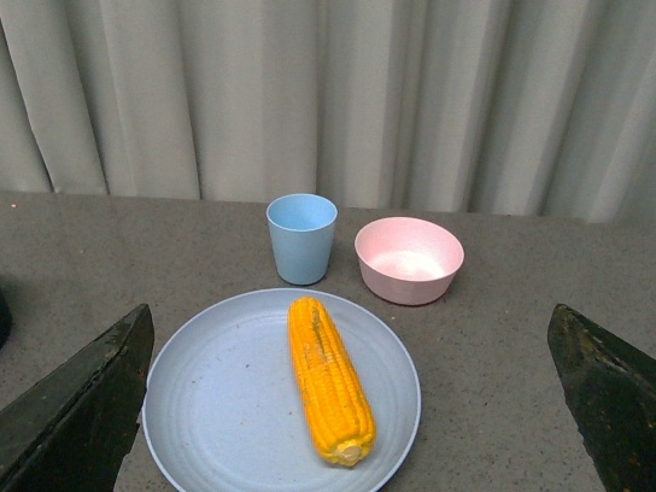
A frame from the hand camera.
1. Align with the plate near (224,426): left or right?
left
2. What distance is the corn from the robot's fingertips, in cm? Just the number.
27.7
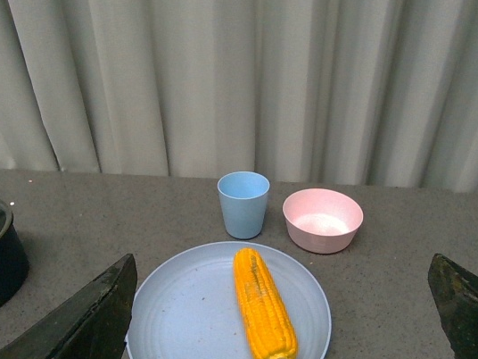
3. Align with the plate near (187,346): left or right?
left
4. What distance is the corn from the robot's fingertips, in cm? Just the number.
27.8
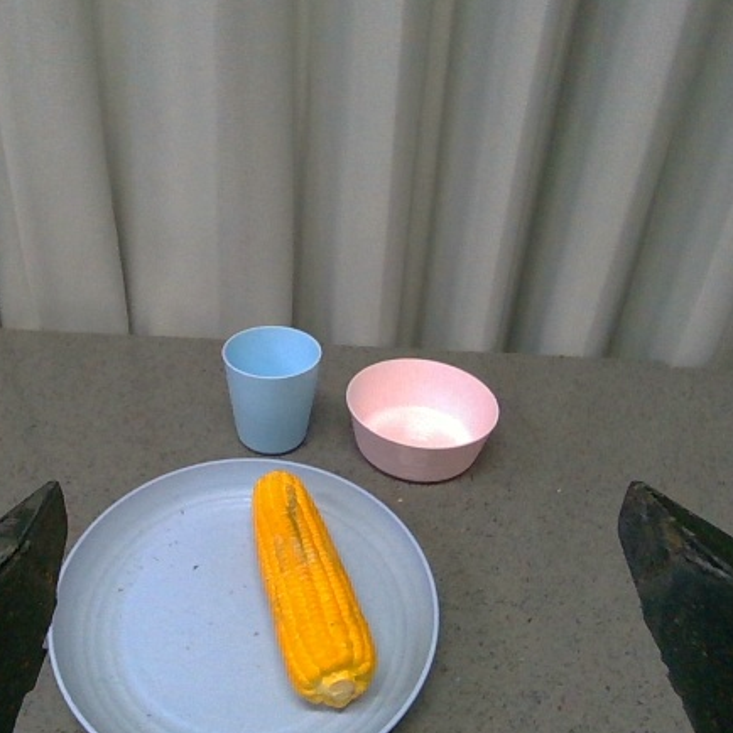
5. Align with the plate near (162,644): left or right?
left
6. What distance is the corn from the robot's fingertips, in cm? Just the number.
27.7
